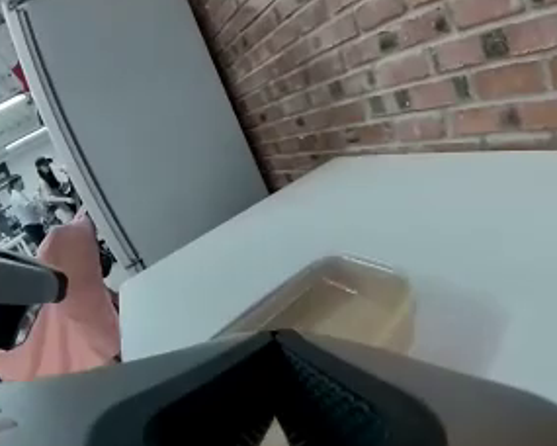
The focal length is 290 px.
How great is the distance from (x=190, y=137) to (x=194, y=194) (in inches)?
7.21

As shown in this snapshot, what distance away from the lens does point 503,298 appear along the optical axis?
206 mm

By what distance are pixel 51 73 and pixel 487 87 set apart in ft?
3.356

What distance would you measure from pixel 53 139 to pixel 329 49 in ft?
2.515

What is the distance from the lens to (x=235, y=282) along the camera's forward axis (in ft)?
1.363

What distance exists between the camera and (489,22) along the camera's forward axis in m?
0.319

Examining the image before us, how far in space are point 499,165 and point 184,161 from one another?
0.827 meters

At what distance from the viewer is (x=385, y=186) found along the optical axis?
490mm

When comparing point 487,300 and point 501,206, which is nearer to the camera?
point 487,300

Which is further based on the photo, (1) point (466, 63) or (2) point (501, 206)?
(1) point (466, 63)

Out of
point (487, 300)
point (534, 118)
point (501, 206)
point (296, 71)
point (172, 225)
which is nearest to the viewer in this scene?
point (487, 300)

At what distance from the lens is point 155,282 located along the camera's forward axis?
1.703 ft

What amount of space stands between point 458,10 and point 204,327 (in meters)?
0.580

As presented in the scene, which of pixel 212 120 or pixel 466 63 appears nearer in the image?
pixel 466 63

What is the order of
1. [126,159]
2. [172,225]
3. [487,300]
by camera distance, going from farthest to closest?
[172,225]
[126,159]
[487,300]

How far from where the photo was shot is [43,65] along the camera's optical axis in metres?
0.623

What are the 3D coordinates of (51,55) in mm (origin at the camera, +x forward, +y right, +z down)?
(628, -642, -451)

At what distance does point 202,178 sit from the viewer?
93.9cm

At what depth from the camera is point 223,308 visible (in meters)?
0.370

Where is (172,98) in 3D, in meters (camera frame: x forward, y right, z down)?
(0.845, -0.333, -0.384)

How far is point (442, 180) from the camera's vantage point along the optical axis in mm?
420

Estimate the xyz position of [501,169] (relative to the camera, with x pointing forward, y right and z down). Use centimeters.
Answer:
(36.8, 32.8, -7.2)

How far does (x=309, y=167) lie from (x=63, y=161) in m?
0.728
